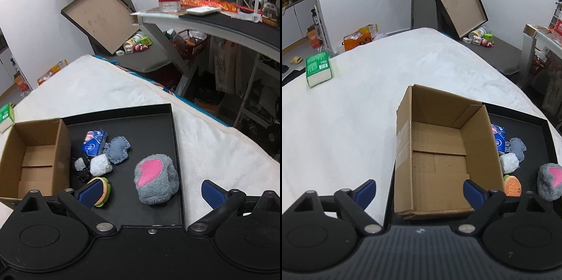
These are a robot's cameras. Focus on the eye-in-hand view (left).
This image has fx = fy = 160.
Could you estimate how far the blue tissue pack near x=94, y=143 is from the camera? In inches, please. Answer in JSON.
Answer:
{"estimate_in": 13.5}
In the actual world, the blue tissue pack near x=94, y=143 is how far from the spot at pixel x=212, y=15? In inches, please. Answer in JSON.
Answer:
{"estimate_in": 16.0}
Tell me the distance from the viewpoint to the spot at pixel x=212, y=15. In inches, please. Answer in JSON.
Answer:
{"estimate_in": 10.3}
